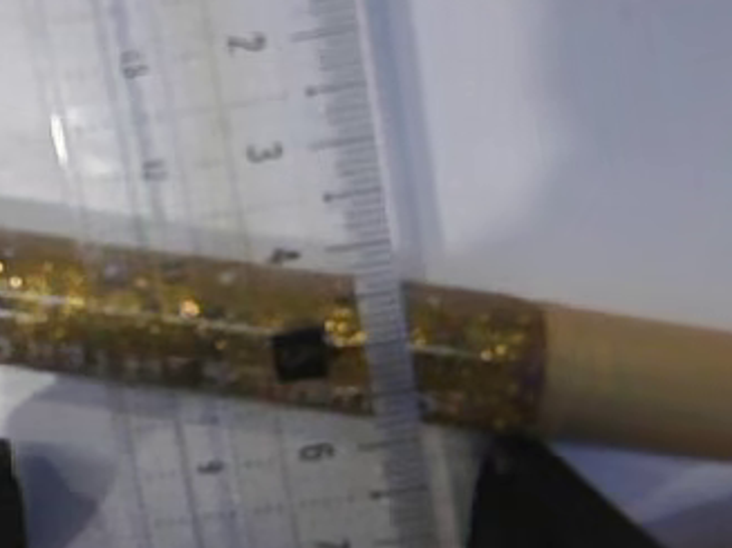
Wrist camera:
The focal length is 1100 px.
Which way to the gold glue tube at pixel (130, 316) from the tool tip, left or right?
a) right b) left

b) left

